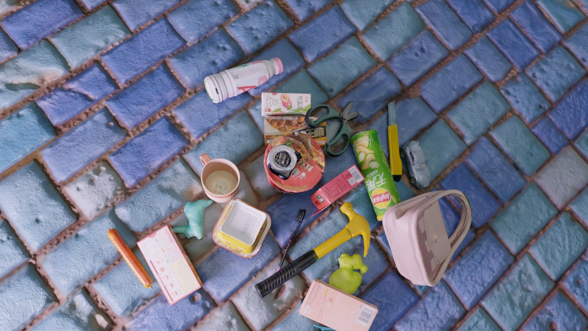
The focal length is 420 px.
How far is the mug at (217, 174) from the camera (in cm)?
94.9
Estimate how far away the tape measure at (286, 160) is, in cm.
90.4
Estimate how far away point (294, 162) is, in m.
0.923
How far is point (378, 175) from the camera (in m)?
0.989
